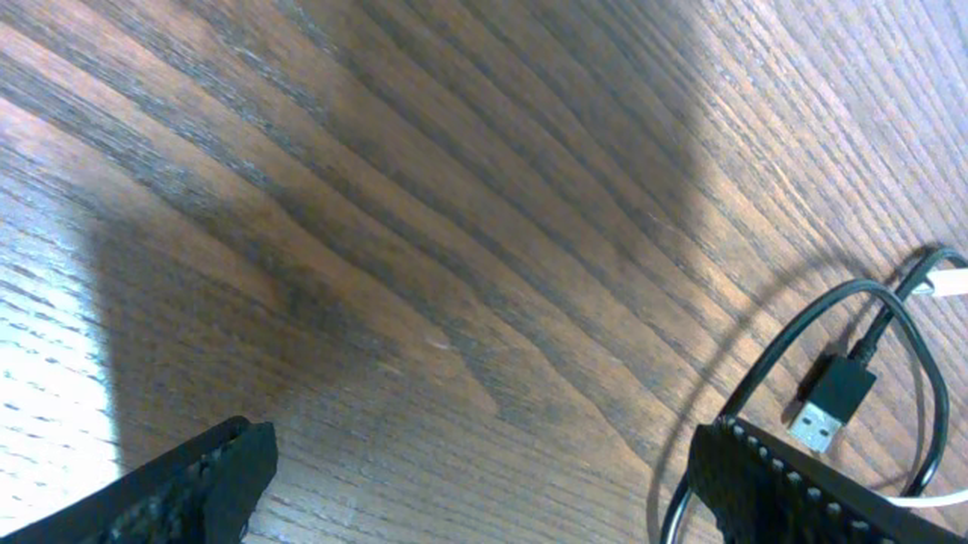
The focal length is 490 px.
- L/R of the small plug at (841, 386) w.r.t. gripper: Right.
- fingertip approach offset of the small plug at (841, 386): 68mm.
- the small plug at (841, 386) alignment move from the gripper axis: 127mm to the right, 41mm down.
